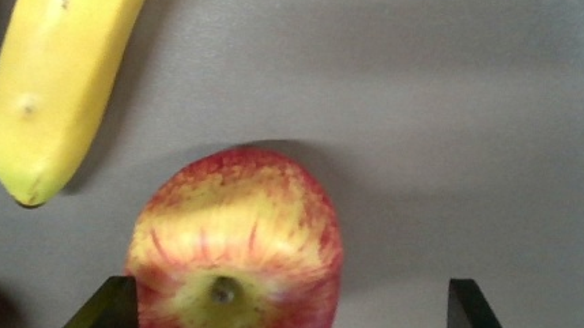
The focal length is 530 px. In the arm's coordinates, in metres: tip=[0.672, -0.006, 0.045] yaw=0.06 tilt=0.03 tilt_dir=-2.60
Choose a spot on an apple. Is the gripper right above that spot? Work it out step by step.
Apple: pixel (234, 252)
Where the gripper would land: (292, 307)
Offset right in the picture ≈ -0.014 m
Offset up in the picture ≈ 0.025 m
Picture right, in the arm's axes = (cos(yaw), sin(yaw)) = (cos(0.06), sin(0.06)) = (0.998, 0.060)
Picture up, in the arm's axes = (-sin(yaw), cos(yaw)) = (-0.060, 0.998)
Move = offset right × picture right + offset up × picture up = -0.014 × (0.998, 0.060) + 0.025 × (-0.060, 0.998) = (-0.015, 0.024) m
New position = tip + move = (0.672, -0.006) + (-0.015, 0.024) = (0.657, 0.018) m
Distance to move = √((-0.015)² + 0.024²) = 0.028 m
Lined up (within 0.02 m)? 0.028 ≥ 0.02, so no
